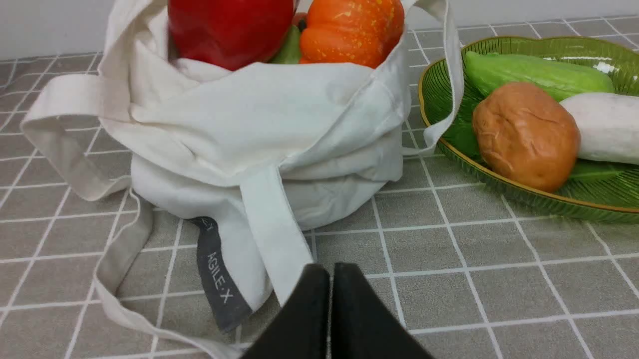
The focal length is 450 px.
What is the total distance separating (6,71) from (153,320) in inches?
16.22

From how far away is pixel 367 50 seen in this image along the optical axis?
25.9 cm

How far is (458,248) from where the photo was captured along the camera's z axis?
301mm

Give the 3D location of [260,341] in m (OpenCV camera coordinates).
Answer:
(-0.011, 0.027, 0.079)

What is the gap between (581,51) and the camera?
17.34 inches

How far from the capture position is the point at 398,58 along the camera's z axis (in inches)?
10.37

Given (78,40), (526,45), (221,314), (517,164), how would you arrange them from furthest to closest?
(78,40) → (526,45) → (517,164) → (221,314)

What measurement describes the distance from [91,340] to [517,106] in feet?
1.011

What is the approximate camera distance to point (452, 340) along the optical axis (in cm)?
25.2

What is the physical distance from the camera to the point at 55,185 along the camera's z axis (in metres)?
0.354

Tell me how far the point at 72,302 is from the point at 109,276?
2.5 cm

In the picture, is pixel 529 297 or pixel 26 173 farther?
pixel 26 173

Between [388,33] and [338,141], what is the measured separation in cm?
7.5

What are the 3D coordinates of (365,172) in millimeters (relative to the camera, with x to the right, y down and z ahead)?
(28, -8, 282)

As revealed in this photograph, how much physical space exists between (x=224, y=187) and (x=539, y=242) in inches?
8.30

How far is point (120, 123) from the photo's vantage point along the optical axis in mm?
259

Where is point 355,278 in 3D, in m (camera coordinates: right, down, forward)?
(0.008, 0.022, 0.104)

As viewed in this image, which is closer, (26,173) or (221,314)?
(221,314)

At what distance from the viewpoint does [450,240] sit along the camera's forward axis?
0.306 m

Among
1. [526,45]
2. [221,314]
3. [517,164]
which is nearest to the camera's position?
[221,314]

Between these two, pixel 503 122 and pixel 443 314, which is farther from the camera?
pixel 503 122

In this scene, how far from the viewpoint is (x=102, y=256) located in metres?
0.285

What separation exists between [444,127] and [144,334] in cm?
23.2
